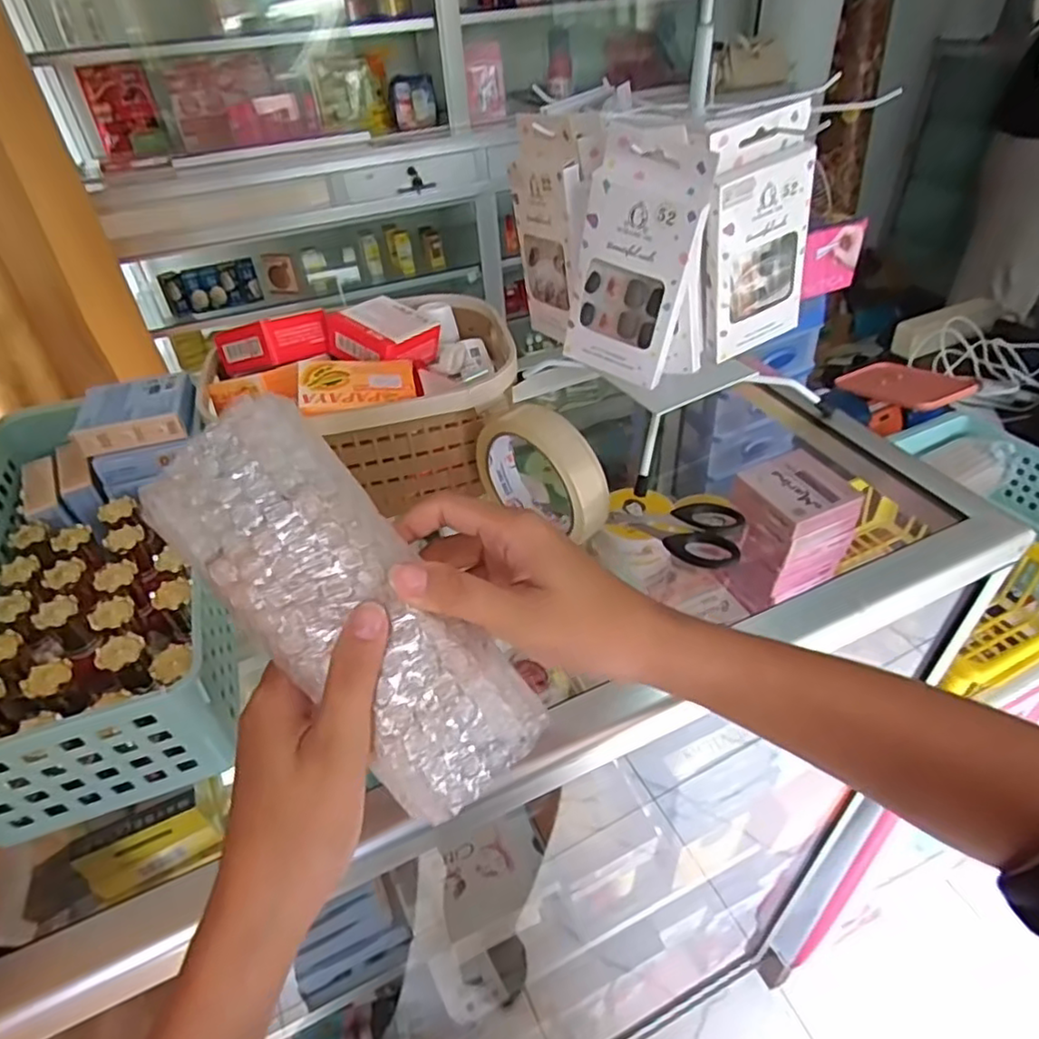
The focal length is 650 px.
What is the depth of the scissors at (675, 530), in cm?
45.1
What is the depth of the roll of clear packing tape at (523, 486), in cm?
42.0
